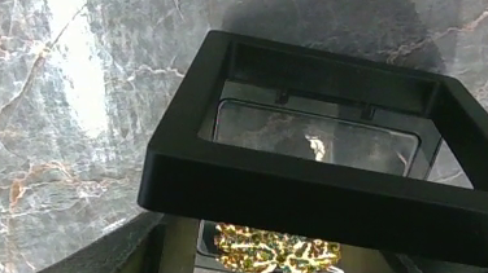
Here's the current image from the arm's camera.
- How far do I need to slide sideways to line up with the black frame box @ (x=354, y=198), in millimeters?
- Right by 14 mm
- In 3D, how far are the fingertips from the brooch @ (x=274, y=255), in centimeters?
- 1.9 cm
